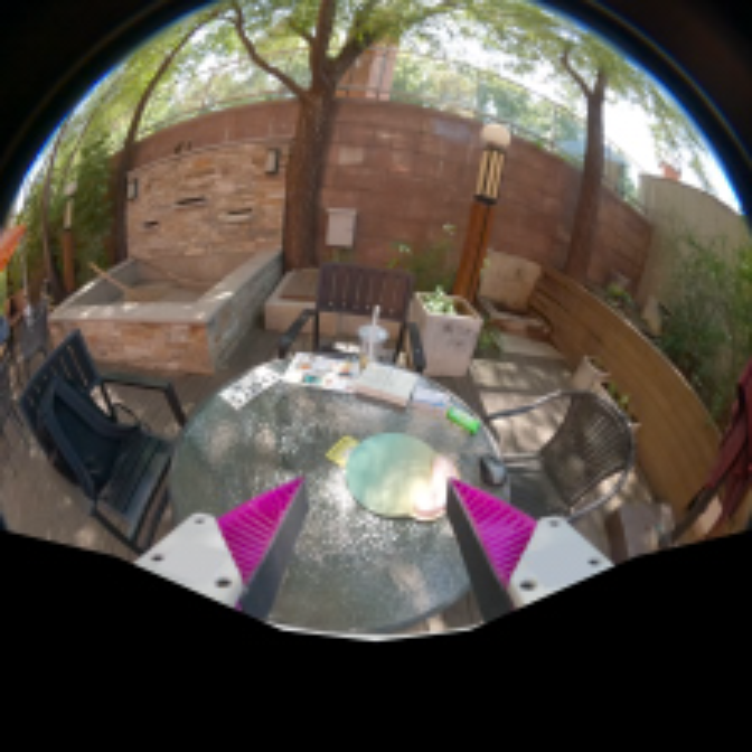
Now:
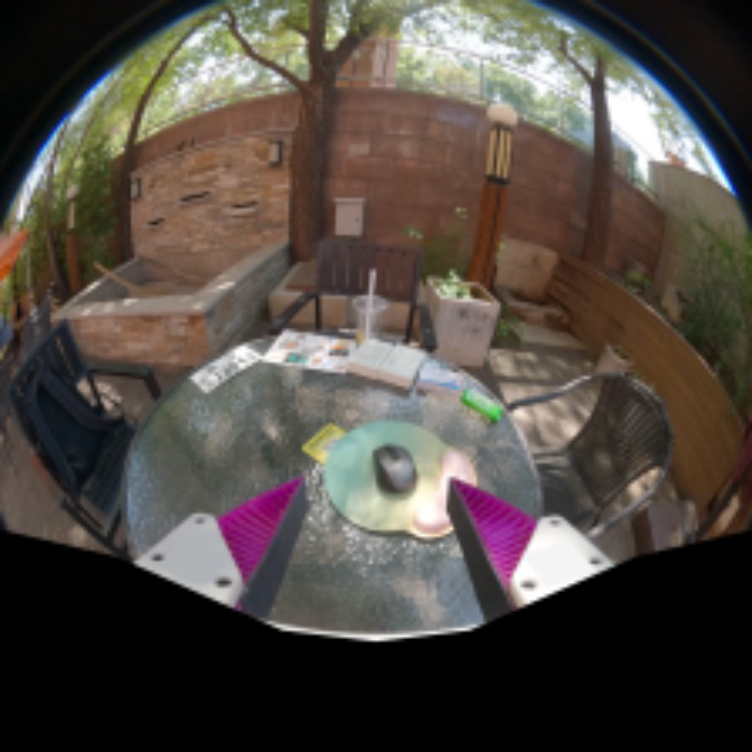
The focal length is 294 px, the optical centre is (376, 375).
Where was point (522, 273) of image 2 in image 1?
[505, 285]
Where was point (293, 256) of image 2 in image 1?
[286, 265]
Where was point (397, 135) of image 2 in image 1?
[391, 148]
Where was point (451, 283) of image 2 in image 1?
[437, 299]
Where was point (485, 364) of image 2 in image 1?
[467, 373]
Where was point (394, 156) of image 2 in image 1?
[387, 168]
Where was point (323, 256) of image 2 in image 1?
[323, 277]
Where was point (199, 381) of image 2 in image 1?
[229, 398]
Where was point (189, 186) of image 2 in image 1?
[186, 189]
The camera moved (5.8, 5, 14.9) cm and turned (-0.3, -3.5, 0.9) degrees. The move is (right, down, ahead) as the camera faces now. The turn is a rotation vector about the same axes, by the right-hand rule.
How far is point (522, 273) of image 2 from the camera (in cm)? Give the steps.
Match in image 1: (505, 285)
Lens distortion: too large to triangulate
Depth ≈ 317.6 cm
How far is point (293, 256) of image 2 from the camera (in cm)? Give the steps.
Match in image 1: (286, 265)
Lens distortion: too large to triangulate
Depth ≈ 306.9 cm
